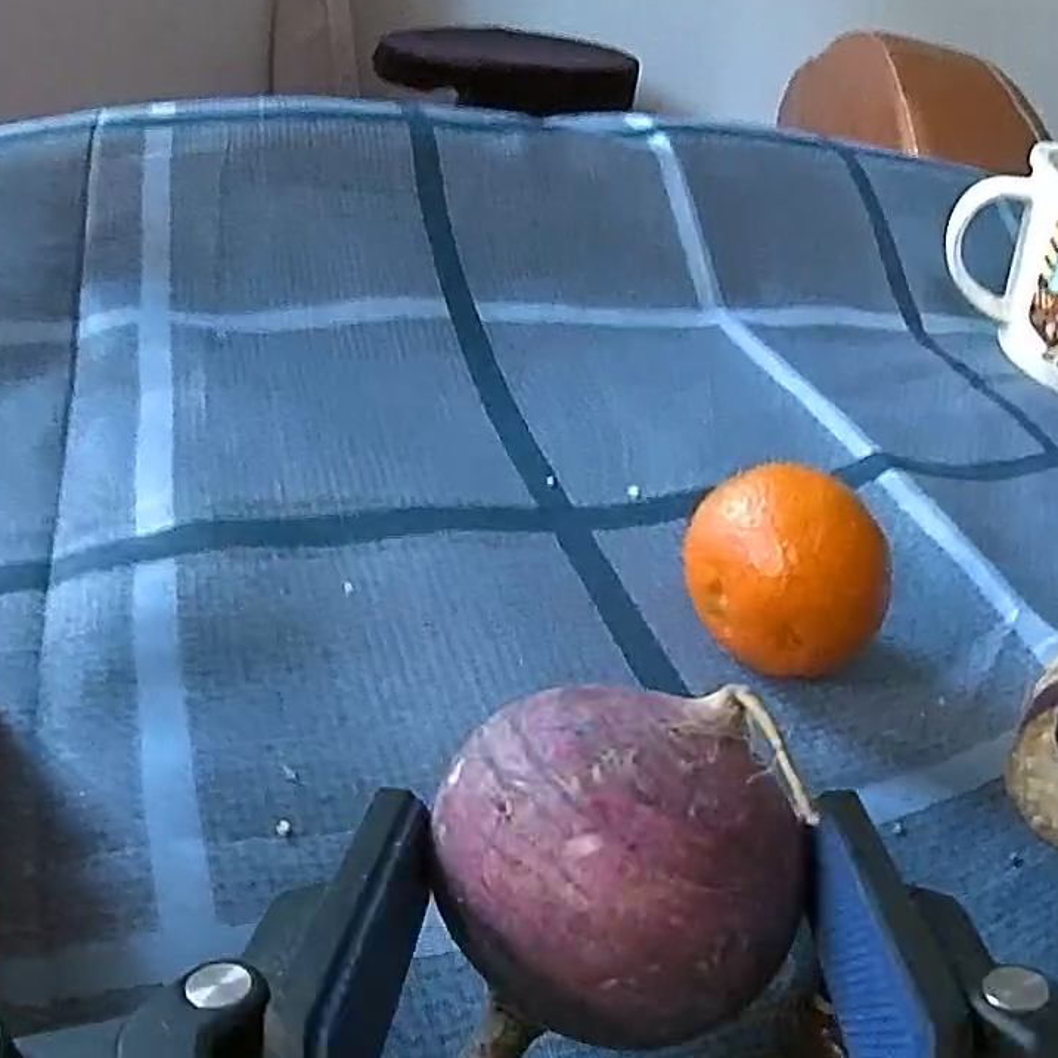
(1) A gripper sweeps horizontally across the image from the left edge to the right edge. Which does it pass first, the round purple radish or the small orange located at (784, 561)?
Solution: The round purple radish.
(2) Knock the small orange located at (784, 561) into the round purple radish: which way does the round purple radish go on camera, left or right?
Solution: Left.
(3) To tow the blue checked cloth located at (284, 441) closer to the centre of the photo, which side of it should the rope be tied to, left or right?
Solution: Right.
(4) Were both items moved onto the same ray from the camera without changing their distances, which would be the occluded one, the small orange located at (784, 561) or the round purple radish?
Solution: The small orange.
